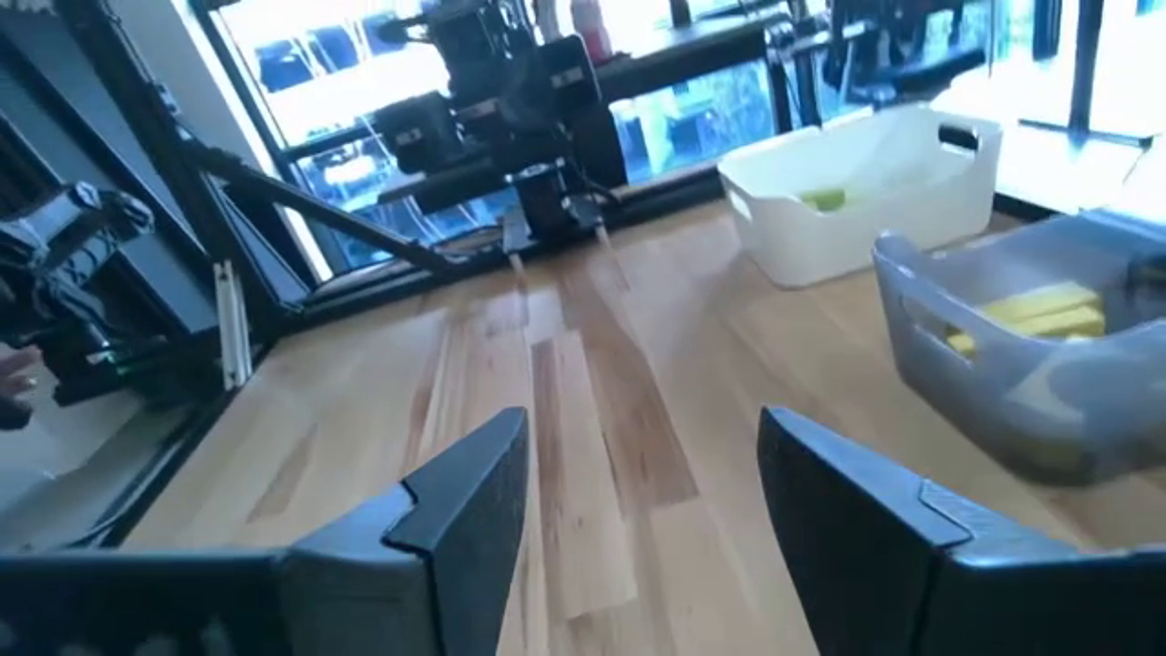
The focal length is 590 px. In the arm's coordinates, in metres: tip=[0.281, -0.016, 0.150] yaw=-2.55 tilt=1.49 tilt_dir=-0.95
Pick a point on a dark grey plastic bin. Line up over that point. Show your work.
Dark grey plastic bin: pixel (1053, 401)
Where the gripper would land: below the picture
Gap right in the picture ~ 0.149 m
Gap up in the picture ~ 0.109 m
Picture right, in the arm's axes = (cos(yaw), sin(yaw)) = (cos(-2.55), sin(-2.55)) = (-0.830, -0.558)
Picture up, in the arm's axes = (-sin(yaw), cos(yaw)) = (0.558, -0.830)
Move = gap right * picture right + gap up * picture up = 0.149 * (-0.830, -0.558) + 0.109 * (0.558, -0.830) = (-0.063, -0.174) m
Goal = tip + move = (0.281, -0.016) + (-0.063, -0.174) = (0.218, -0.190) m
Length of the move = sqrt((-0.063)**2 + (-0.174)**2) = 0.185 m
Lined up before moving (within 0.02 m)? 0.185 >= 0.02, so no
